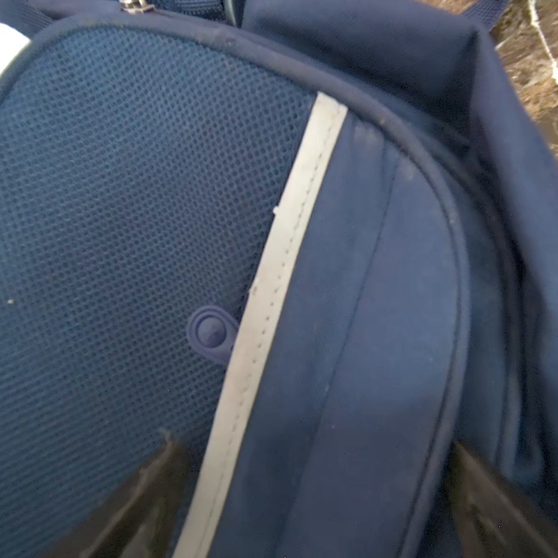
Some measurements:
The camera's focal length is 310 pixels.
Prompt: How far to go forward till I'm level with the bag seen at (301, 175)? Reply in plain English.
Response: Ignoring sideways offset, the bag seen at (301, 175) is ahead of the fingertips along the gripper's axis by 2.9 cm.

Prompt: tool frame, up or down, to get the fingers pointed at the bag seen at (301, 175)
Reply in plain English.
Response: To aim directly at the bag seen at (301, 175), the end effector must shift, in its own frame, up.

